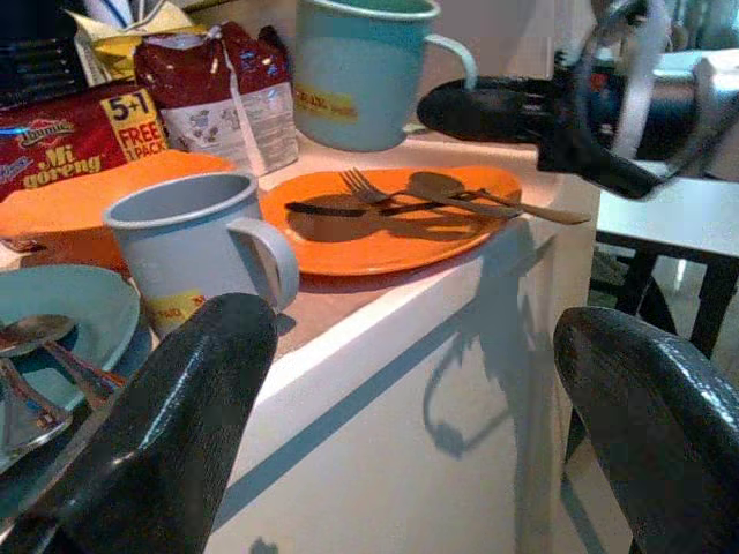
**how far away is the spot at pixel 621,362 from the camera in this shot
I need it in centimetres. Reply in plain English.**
It's 7.8 cm away.

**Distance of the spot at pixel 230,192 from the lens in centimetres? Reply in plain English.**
I'd say 29.0 cm.

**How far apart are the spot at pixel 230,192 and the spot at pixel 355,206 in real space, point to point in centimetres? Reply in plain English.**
About 15.7 cm apart.

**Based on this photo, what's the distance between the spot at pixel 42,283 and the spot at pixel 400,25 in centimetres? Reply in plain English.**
approx 27.8 cm

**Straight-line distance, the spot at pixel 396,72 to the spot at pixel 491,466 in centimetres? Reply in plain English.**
I get 41.7 cm.

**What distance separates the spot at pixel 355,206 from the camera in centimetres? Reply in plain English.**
The spot at pixel 355,206 sits about 42.9 cm away.

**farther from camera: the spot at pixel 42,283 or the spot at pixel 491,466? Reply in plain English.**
I think the spot at pixel 491,466.

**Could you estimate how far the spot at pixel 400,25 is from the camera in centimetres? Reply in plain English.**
Depth: 25.2 cm.

